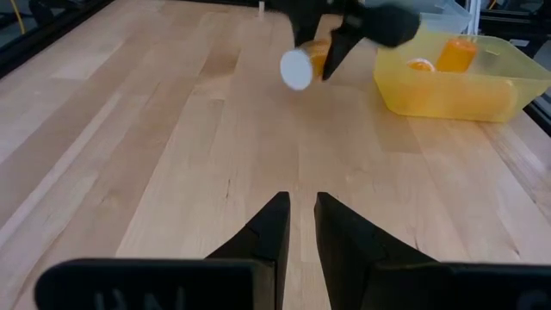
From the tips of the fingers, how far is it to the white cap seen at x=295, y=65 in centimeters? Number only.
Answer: 25.2
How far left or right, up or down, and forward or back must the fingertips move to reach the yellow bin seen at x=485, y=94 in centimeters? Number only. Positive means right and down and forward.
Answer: [24.0, -1.4, 24.5]
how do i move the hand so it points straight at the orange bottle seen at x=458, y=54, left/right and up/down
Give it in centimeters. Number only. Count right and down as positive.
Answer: [24.8, -5.9]
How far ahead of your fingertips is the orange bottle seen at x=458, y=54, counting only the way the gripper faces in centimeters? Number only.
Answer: 32.8
